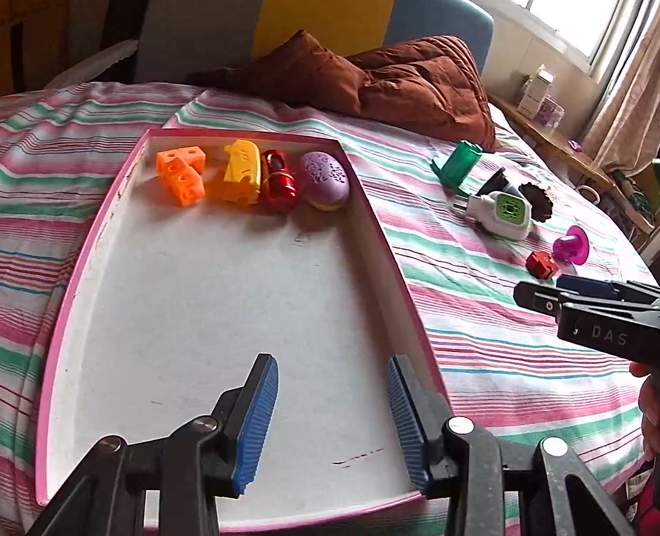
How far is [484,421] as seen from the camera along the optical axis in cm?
17.2

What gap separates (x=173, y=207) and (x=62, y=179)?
5.64 inches

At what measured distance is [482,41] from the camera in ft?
2.728

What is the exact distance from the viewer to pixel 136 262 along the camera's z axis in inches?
7.42

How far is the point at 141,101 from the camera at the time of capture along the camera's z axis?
0.356 metres

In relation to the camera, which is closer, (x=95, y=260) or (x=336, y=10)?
(x=95, y=260)

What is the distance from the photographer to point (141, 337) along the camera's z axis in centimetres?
15.7

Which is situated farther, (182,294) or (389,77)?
(389,77)

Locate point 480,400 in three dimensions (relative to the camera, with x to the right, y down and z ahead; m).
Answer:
(0.097, 0.085, 0.182)

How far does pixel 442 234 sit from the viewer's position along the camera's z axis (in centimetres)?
30.4

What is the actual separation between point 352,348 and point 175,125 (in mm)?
307

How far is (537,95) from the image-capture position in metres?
0.958

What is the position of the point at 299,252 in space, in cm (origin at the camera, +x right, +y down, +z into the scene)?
(-2.1, -1.1, 23.0)

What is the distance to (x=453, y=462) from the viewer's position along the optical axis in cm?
6.6

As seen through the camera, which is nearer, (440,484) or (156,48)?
(440,484)

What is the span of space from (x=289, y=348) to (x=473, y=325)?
0.469 feet

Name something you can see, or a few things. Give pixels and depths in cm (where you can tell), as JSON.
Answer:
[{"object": "red toy", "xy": [278, 178], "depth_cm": 24.5}, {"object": "yellow toy", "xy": [240, 172], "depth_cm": 24.1}, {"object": "pink-rimmed white tray", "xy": [254, 308], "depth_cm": 19.0}, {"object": "bedside shelf", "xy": [553, 136]}]

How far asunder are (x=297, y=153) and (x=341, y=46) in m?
0.763
